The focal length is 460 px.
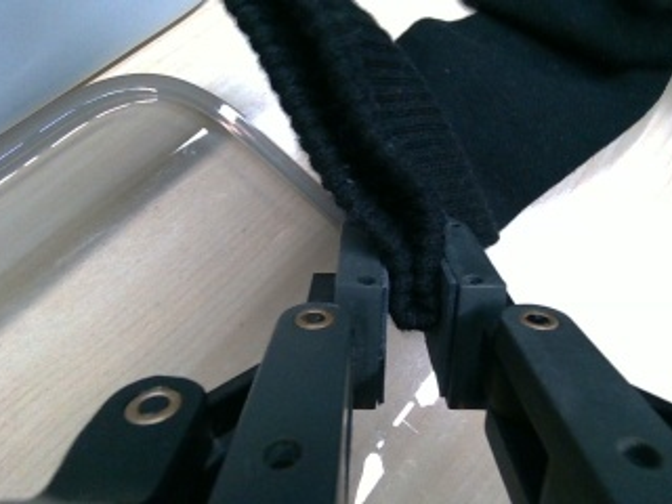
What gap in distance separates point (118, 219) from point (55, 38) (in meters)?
0.050

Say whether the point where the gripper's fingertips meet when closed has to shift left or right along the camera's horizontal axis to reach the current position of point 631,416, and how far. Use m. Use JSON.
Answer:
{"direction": "right", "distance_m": 0.018}

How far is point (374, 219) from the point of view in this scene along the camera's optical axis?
97 millimetres

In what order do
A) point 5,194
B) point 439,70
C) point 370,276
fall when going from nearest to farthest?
1. point 370,276
2. point 5,194
3. point 439,70

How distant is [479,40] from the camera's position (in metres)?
0.186

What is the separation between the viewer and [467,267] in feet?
0.288

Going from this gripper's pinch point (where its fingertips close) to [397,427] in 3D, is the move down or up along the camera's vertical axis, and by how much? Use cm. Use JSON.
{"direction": "down", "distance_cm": 4.5}

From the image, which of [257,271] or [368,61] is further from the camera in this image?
[257,271]

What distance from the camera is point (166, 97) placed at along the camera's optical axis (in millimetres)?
152

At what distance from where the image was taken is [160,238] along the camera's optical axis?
0.459ft

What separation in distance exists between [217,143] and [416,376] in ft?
0.323

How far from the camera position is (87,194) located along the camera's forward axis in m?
0.140

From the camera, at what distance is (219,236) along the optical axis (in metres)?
0.143

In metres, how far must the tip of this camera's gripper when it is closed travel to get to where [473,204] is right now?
0.037

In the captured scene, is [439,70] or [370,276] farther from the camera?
[439,70]

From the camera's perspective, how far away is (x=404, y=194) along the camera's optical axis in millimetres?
96

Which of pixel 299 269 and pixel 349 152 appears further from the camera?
pixel 299 269

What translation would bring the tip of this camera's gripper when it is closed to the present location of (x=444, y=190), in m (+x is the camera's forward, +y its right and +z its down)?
(0.008, 0.011, -0.024)

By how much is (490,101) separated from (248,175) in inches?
3.89

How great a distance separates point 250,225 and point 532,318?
9.4 cm

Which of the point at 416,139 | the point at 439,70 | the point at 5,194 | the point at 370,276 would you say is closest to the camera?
the point at 370,276

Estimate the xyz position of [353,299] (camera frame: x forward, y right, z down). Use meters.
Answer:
(0.083, 0.003, 0.009)

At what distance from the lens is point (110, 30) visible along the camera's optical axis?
0.138 metres

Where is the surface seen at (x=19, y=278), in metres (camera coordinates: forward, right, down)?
(0.130, -0.086, 0.007)

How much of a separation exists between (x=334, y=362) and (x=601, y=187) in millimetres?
161

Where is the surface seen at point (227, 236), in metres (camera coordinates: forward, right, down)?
(0.144, -0.033, -0.005)

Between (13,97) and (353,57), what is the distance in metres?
0.097
